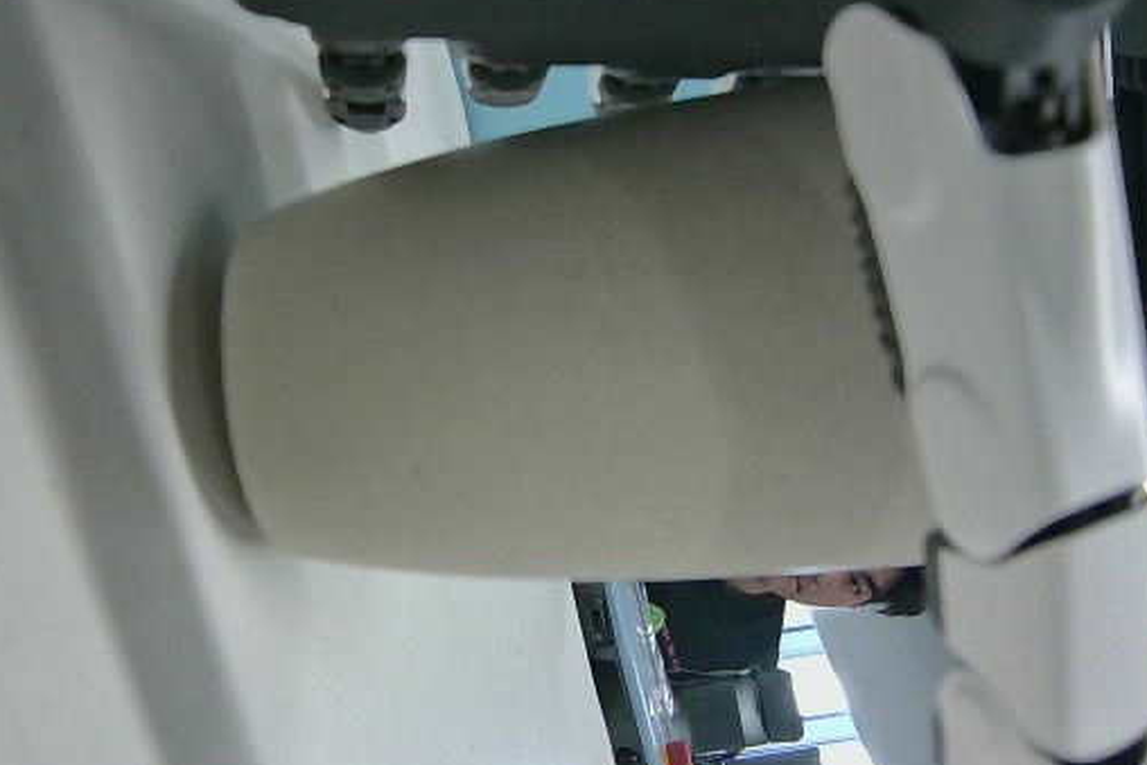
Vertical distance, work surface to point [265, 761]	0 centimeters.
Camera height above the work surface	7 centimeters.
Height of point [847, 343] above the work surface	9 centimeters.
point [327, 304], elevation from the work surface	3 centimeters.
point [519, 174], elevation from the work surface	5 centimeters.
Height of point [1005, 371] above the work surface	9 centimeters.
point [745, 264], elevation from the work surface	8 centimeters.
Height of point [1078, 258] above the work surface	10 centimeters.
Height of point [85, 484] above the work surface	0 centimeters.
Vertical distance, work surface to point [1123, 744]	10 centimeters.
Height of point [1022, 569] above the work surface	9 centimeters.
